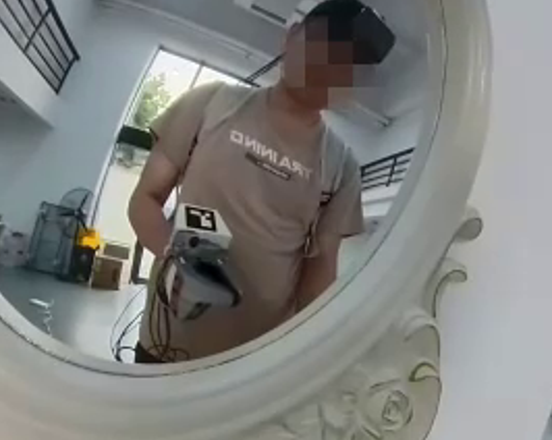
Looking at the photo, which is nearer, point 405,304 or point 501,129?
point 405,304

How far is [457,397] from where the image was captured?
317 millimetres

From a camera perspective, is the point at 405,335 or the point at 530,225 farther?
the point at 530,225

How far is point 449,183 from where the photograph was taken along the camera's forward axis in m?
0.286

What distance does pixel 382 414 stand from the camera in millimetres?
248

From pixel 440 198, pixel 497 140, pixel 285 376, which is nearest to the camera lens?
pixel 285 376

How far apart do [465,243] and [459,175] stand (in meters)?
0.078

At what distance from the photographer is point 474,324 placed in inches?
12.79

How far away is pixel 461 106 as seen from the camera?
0.295 m

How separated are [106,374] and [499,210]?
448mm

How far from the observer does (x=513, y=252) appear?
1.175 feet

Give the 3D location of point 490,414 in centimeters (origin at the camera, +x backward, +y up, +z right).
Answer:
(-35.1, -30.2, 33.2)

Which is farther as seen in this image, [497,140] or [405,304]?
[497,140]

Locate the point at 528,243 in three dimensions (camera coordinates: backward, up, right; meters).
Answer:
(-0.374, -0.012, 0.368)

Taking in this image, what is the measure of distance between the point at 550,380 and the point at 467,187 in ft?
1.885

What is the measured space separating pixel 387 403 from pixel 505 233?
11.08 inches

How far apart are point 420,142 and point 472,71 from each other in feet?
0.331

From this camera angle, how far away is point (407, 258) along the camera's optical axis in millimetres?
270

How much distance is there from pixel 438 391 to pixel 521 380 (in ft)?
0.946

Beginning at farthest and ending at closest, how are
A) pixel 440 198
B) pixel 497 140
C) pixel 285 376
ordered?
pixel 497 140
pixel 440 198
pixel 285 376

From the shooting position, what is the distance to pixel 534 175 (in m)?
0.379

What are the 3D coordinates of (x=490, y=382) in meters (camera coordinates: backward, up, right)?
(-0.346, -0.234, 0.313)

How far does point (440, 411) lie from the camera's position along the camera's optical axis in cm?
30.5
